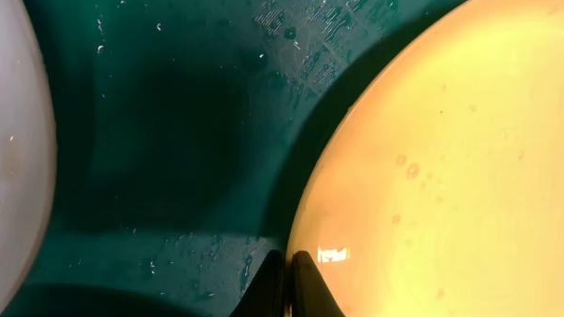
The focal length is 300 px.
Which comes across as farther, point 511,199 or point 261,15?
point 511,199

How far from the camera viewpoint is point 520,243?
12.5 centimetres

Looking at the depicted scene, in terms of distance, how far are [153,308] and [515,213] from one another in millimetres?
146

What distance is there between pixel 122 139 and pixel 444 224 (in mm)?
119

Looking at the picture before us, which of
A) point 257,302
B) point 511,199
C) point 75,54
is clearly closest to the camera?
point 257,302

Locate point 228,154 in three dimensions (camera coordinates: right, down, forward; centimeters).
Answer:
(-1.7, -0.1, 9.8)

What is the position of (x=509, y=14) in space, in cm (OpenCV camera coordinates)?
(7.5, -4.8, 9.7)

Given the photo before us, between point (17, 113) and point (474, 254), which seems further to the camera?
point (474, 254)

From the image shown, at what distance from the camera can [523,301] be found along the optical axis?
13.5cm

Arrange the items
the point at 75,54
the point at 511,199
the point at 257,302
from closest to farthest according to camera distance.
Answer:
the point at 257,302, the point at 75,54, the point at 511,199

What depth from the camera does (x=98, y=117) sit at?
0.294ft

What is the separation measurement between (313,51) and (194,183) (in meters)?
0.06

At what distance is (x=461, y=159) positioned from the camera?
110mm

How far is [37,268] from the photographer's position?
10.0cm

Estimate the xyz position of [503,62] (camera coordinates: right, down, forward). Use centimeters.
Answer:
(7.7, -3.3, 10.2)

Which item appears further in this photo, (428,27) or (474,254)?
(474,254)

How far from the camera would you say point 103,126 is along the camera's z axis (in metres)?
0.09

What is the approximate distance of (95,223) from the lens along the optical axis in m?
0.10

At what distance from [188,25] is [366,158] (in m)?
0.07

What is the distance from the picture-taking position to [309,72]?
9.5cm

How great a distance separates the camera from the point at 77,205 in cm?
9.6

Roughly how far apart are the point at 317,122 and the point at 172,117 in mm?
45

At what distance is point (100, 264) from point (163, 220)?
0.087ft
